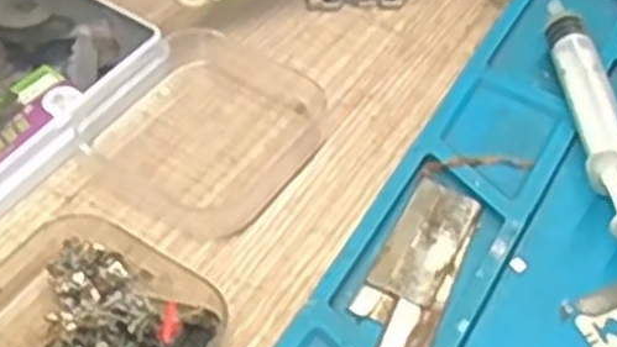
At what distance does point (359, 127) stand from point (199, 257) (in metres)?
0.068

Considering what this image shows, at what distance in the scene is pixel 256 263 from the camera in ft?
0.917

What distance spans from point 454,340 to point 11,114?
154 mm

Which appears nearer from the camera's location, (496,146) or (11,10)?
(496,146)

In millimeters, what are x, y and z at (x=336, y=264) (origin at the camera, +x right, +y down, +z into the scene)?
(8, 25, 267)

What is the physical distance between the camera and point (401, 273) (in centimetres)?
26.8

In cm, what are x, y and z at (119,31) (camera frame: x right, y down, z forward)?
(-6.5, -4.9, 33.9)

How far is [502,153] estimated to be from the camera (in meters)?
0.290

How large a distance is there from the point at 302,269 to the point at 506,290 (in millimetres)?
56

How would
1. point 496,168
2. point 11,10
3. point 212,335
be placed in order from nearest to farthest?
point 212,335 → point 496,168 → point 11,10

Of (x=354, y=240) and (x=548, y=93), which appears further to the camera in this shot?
(x=548, y=93)

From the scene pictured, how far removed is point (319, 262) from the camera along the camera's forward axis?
278 millimetres

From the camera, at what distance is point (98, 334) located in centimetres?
24.4

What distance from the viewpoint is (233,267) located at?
279mm

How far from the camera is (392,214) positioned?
10.98 inches

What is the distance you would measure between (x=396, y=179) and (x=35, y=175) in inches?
4.14

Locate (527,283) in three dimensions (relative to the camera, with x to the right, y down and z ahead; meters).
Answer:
(0.059, 0.030, 0.267)

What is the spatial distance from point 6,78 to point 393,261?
0.143m

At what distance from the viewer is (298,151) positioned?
30.5 centimetres

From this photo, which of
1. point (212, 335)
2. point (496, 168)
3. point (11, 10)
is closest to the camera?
point (212, 335)

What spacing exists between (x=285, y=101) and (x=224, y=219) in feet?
0.164

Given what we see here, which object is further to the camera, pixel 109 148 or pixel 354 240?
pixel 109 148

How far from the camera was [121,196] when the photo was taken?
29.4 cm
